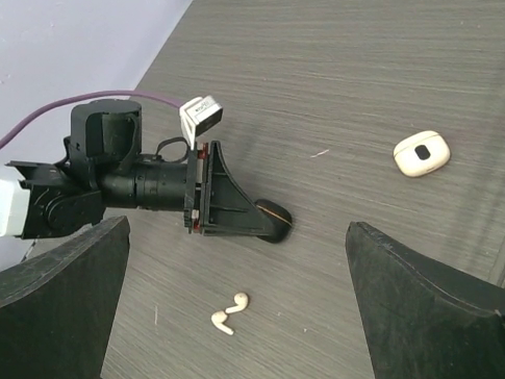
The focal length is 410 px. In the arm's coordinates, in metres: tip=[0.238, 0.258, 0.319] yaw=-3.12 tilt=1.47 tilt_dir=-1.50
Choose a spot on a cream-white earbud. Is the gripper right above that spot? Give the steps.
Cream-white earbud: pixel (240, 299)
Going straight down, the gripper lands at: (393, 361)
Gap right in the picture ≈ -0.152 m
Gap up in the picture ≈ 0.076 m
Picture right, in the arm's axes = (cos(yaw), sin(yaw)) = (cos(-3.12), sin(-3.12)) = (-1.000, -0.022)
Picture up, in the arm's axes = (-sin(yaw), cos(yaw)) = (0.022, -1.000)
Move = gap right × picture right + gap up × picture up = -0.152 × (-1.000, -0.022) + 0.076 × (0.022, -1.000) = (0.154, -0.073) m
Target = tip + move = (0.238, 0.258) + (0.154, -0.073) = (0.392, 0.185) m
Length of the move = √(0.154² + (-0.073)²) = 0.170 m
Lined up (within 0.02 m)? 0.170 ≥ 0.02, so no
